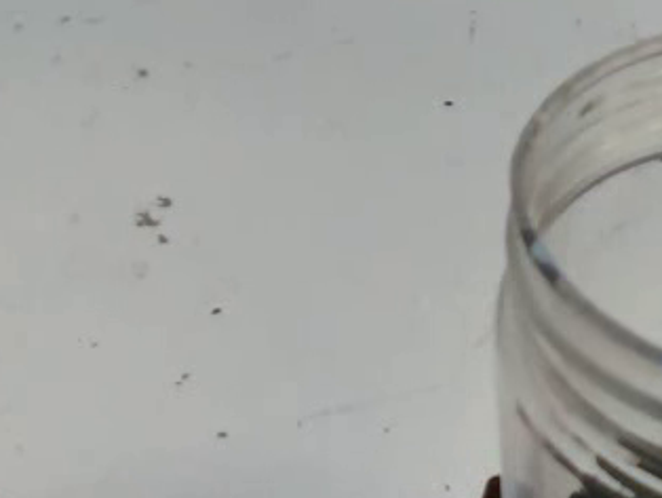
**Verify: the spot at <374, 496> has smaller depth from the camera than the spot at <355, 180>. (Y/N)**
Y.

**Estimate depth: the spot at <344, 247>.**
411 millimeters.

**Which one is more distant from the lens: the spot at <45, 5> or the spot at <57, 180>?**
The spot at <45, 5>.

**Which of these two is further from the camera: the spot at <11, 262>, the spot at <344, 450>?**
The spot at <11, 262>.

